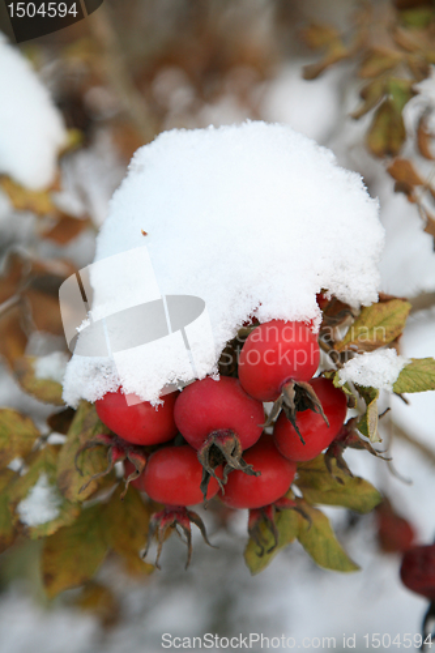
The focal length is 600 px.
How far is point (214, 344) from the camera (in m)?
0.130
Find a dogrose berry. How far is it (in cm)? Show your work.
Position in the image: (175, 494)
Endpoints: (175, 447), (186, 566)
Size in the image = √((186 − 175)² + (566 − 447)²) = 120 px
True size ≈ 2.8 cm
Distance = focal length × true size / size in the image = 600 × 2.8 / 120 = 14.0 cm
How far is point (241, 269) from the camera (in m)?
0.136
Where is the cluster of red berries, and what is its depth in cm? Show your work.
Position in the image: (231, 430)
Endpoints: (135, 482), (328, 380)
Size in the image = √((328 − 135)² + (482 − 380)²) = 218 px
True size ≈ 4.8 cm
Distance = focal length × true size / size in the image = 600 × 4.8 / 218 = 13.2 cm
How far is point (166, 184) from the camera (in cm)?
15.4
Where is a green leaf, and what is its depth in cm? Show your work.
Position in the image: (85, 459)
Endpoints: (73, 502), (90, 404)
Size in the image = √((90 − 73)² + (502 − 404)²) = 99 px
True size ≈ 2.6 cm
Distance = focal length × true size / size in the image = 600 × 2.6 / 99 = 15.8 cm
